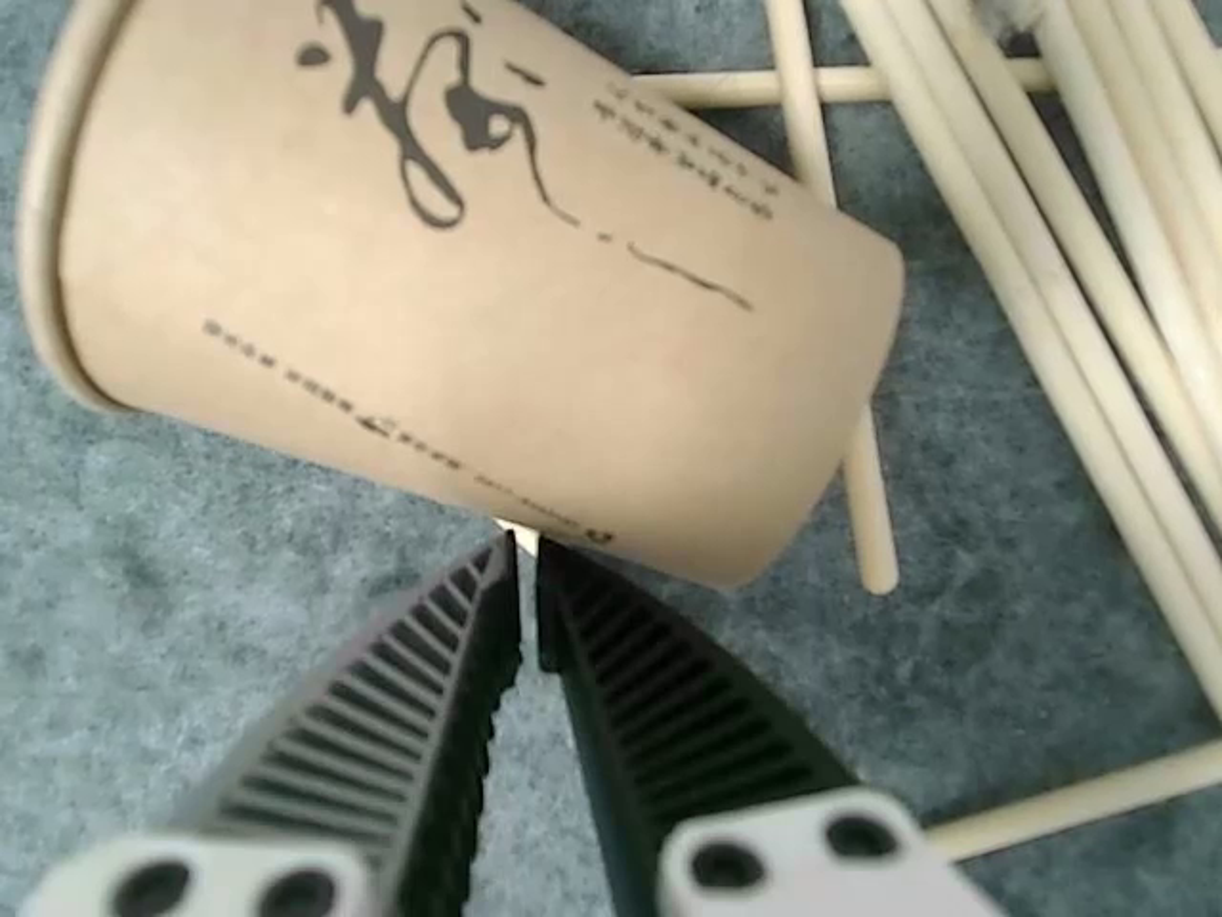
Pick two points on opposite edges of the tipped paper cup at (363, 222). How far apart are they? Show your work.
Physical size ≈ 8.9 cm
Endpoints: (33, 128), (881, 371)
Size in pixels = √((881 - 33)² + (371 - 128)²) = 882 px
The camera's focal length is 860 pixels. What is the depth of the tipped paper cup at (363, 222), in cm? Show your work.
Depth = focal length · physical size / size in pixels = 860 · 8.9 / 882 = 8.7 cm
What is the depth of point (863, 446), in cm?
13.5
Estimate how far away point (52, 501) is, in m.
0.149
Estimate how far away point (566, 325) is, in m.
0.091
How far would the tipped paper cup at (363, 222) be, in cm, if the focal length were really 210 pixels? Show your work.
Depth = focal length · physical size / size in pixels = 210 · 8.9 / 882 = 2.1 cm
